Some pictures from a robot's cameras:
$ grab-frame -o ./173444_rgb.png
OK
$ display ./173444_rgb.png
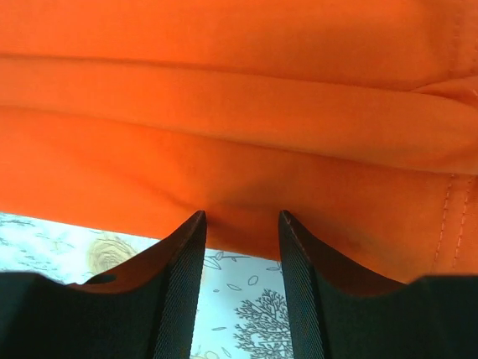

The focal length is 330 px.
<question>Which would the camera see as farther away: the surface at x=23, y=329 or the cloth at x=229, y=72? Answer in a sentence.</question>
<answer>Between the surface at x=23, y=329 and the cloth at x=229, y=72, the object deeper in the scene is the cloth at x=229, y=72.</answer>
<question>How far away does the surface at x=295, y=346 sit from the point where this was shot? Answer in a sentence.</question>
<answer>The surface at x=295, y=346 lies at roughly 10.4 cm from the camera.</answer>
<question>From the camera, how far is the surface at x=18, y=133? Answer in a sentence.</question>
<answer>The z-distance from the camera to the surface at x=18, y=133 is 18.4 cm.</answer>
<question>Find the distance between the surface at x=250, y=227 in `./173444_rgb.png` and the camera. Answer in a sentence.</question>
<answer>The camera is separated from the surface at x=250, y=227 in `./173444_rgb.png` by 15.8 cm.</answer>
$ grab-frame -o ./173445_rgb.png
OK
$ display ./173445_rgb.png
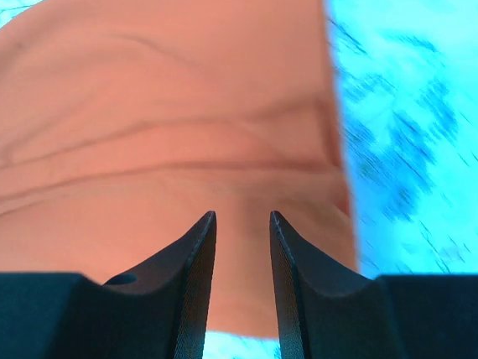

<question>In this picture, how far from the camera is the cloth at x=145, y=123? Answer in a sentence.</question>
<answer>Along the camera's viewing axis, the cloth at x=145, y=123 is 20.2 cm out.</answer>
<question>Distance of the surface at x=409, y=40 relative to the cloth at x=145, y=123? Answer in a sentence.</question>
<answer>The cloth at x=145, y=123 and the surface at x=409, y=40 sit about 14.9 cm from each other.</answer>
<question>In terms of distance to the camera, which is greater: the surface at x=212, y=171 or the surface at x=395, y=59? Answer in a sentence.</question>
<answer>Between the surface at x=212, y=171 and the surface at x=395, y=59, the one lying at greater depth is the surface at x=212, y=171.</answer>
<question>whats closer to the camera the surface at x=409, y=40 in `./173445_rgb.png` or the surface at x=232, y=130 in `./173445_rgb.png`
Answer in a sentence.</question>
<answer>Looking at the surface at x=409, y=40 in `./173445_rgb.png` and the surface at x=232, y=130 in `./173445_rgb.png`, the camera sits closer to the surface at x=409, y=40 in `./173445_rgb.png`.</answer>
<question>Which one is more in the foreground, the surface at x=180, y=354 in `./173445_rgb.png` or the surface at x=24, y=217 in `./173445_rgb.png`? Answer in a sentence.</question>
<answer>Between the surface at x=180, y=354 in `./173445_rgb.png` and the surface at x=24, y=217 in `./173445_rgb.png`, the one that comes first in depth is the surface at x=180, y=354 in `./173445_rgb.png`.</answer>
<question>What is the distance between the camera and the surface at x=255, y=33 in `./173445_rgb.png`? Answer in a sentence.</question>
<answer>From the lens, the surface at x=255, y=33 in `./173445_rgb.png` is about 16.8 cm away.</answer>
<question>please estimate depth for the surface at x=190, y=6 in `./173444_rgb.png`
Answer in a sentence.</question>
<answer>Along the camera's viewing axis, the surface at x=190, y=6 in `./173444_rgb.png` is 13.3 cm out.</answer>
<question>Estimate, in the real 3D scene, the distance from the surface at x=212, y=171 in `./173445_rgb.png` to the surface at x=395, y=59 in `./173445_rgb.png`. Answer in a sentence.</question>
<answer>The estimated distance from the surface at x=395, y=59 in `./173445_rgb.png` to the surface at x=212, y=171 in `./173445_rgb.png` is 11.1 cm.</answer>
